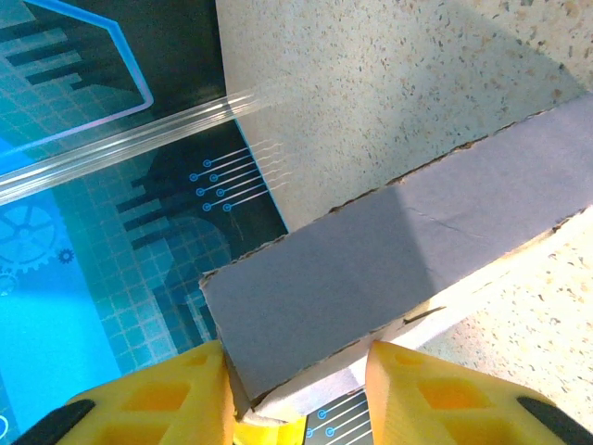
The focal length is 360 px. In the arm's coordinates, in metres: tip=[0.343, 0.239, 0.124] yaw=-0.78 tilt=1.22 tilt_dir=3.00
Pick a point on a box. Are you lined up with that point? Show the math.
Box: pixel (350, 280)
Going straight down, the gripper lands at: (438, 294)
Offset right in the image ≈ -0.008 m
Offset up in the image ≈ 0.018 m
Image right, in the arm's axes = (cos(yaw), sin(yaw)) = (cos(-0.78), sin(-0.78)) = (0.711, -0.703)
Image up, in the arm's axes = (-sin(yaw), cos(yaw)) = (0.703, 0.711)
Move = offset right · image right + offset up · image up = -0.008 · (0.711, -0.703) + 0.018 · (0.703, 0.711) = (0.007, 0.018) m
Target = tip + move = (0.343, 0.239) + (0.007, 0.018) = (0.350, 0.257) m
Distance to move = √(0.007² + 0.018²) = 0.019 m
Lined up (within 0.02 m)? 0.019 < 0.02, so yes
